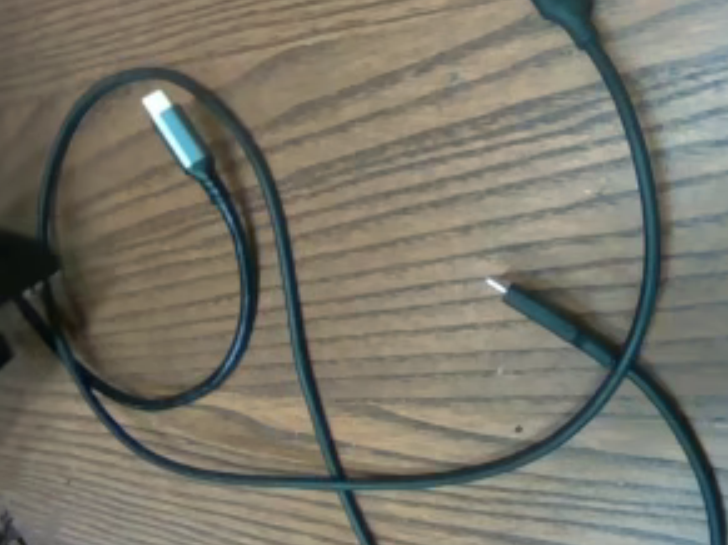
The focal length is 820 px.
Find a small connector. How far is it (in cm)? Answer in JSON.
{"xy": [171, 123], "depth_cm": 28.9}
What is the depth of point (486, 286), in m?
0.245
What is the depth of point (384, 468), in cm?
27.0
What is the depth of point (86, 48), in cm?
32.2
